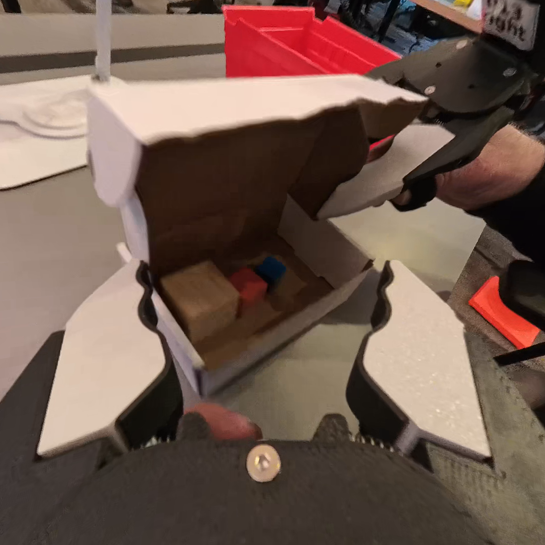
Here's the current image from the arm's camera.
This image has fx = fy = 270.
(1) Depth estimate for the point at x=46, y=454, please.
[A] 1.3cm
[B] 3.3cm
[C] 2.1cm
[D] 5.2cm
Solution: D
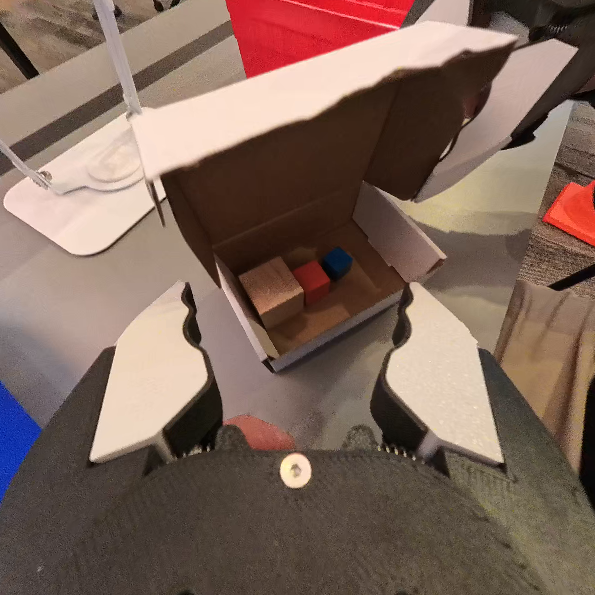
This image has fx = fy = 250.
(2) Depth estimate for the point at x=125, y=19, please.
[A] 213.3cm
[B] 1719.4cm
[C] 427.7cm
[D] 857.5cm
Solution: A
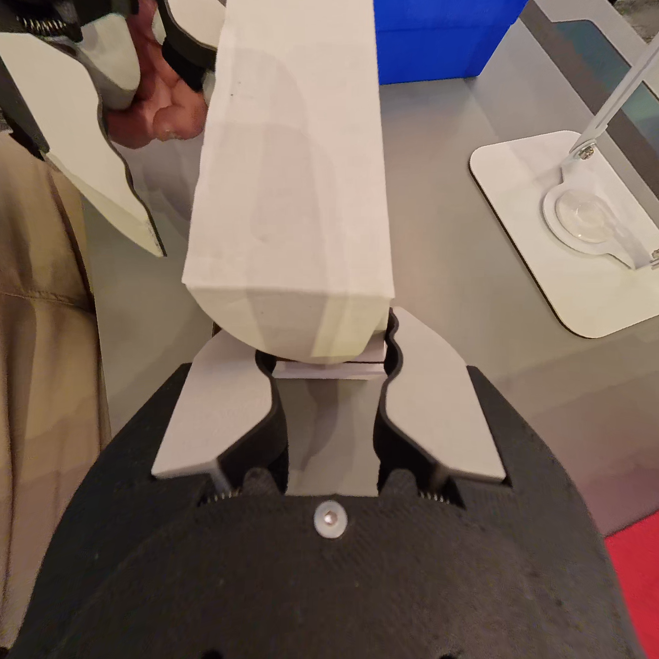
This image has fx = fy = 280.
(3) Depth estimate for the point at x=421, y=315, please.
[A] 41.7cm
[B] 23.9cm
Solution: B
